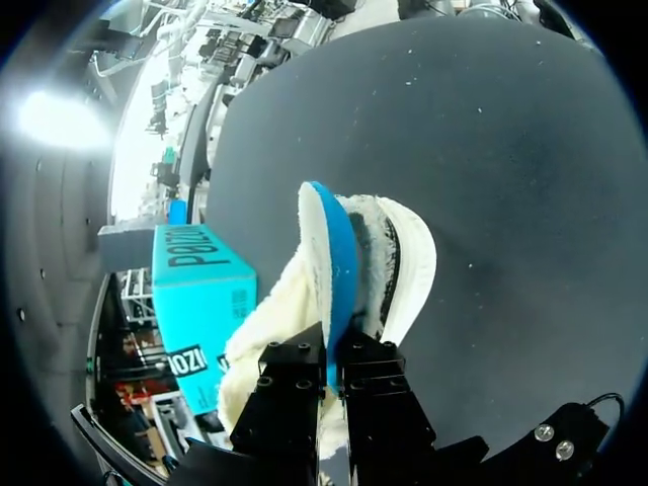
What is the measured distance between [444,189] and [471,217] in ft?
0.083

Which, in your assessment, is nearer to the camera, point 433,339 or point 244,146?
point 433,339

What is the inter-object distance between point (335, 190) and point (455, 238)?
0.112m

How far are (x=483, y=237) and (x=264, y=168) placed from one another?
28.1 centimetres

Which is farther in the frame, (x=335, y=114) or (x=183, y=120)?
(x=183, y=120)

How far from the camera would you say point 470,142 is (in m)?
0.105

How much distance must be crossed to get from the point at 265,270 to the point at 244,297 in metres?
0.055

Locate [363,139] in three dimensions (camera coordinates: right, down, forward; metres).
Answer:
(0.028, -0.094, 0.164)

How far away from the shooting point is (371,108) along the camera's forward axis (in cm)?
15.5

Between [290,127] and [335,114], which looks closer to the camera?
[335,114]

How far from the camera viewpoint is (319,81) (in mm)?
200

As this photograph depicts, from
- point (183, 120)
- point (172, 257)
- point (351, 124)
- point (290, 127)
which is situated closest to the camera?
point (351, 124)

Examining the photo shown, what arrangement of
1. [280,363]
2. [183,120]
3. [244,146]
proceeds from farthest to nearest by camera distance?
[183,120] → [244,146] → [280,363]

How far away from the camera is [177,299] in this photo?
21.3 centimetres

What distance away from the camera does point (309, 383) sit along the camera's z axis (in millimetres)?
71

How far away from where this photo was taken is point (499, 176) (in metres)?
0.094

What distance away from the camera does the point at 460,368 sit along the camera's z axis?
11.3cm

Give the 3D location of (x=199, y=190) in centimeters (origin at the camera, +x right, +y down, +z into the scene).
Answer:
(-75.7, -33.9, 103.8)

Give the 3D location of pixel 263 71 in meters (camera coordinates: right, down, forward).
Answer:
(-0.835, -2.216, 1.873)

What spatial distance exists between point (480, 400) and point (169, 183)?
4976 mm

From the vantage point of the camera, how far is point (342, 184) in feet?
0.600

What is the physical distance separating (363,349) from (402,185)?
0.113m

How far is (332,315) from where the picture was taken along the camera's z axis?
9.6cm
